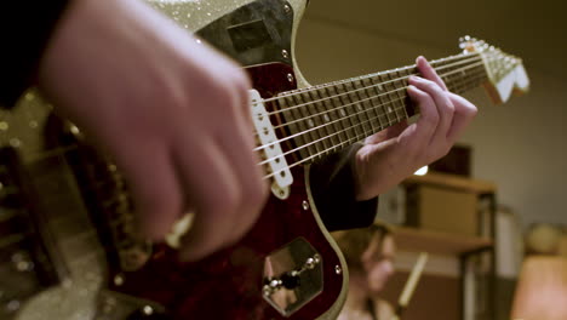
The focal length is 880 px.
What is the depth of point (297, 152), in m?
1.284
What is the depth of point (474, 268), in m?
4.206
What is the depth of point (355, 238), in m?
3.377
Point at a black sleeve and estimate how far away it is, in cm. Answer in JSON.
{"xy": [339, 193], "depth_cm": 150.1}
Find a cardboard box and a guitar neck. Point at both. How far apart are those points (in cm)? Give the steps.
Cardboard box: at (442, 210), depth ≈ 381.8 cm
Guitar neck: at (362, 104), depth ≈ 144.6 cm
Difference in the image plane ≈ 64.0 cm
Depth difference = 381.8 - 144.6 = 237.2 cm
Total distance = sqrt(difference in the image plane^2 + depth difference^2) = sqrt(64.0^2 + 237.2^2) = 245.7 cm
